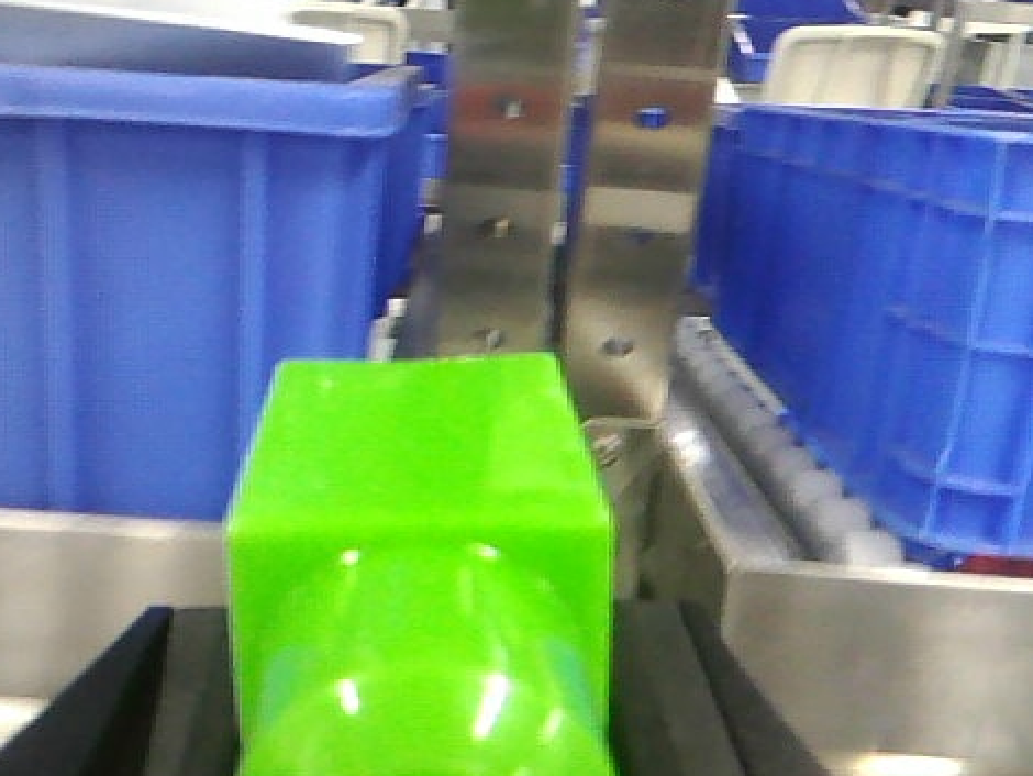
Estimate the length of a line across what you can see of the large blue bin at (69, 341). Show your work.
True size ~ 14.7 cm
Edges: (65, 508), (76, 68)
Size in the image = sqrt((76 - 65)**2 + (508 - 68)**2) = 440 px
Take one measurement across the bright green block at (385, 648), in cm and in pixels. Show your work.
True size ~ 3.1 cm
Edges: (237, 650), (608, 647)
Size in the image = sqrt((608 - 237)**2 + (650 - 647)**2) = 371 px
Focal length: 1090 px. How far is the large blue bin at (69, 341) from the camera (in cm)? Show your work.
Distance = focal length * true size / size in the image = 1090 * 14.7 / 440 = 36.4 cm
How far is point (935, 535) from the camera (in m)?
0.42
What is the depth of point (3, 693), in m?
0.39
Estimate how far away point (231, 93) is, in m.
0.33
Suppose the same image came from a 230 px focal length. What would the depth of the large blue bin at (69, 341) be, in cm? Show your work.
Distance = focal length * true size / size in the image = 230 * 14.7 / 440 = 7.7 cm
